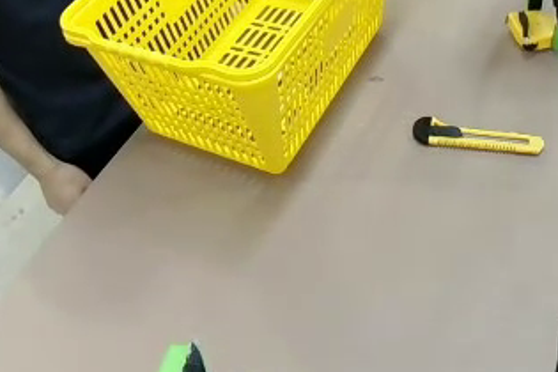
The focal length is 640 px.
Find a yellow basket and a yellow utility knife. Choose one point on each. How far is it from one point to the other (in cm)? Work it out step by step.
Yellow basket: at (231, 25), depth ≈ 84.7 cm
Yellow utility knife: at (433, 131), depth ≈ 70.1 cm
Difference across the image ≈ 29.0 cm
Depth difference = 84.7 − 70.1 = 14.6 cm
Total distance = √(difference across the image² + depth difference²) = √(29.0² + 14.6²) = 32.5 cm
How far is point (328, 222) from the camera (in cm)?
64.9
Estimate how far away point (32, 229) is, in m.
1.759
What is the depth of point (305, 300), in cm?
59.6
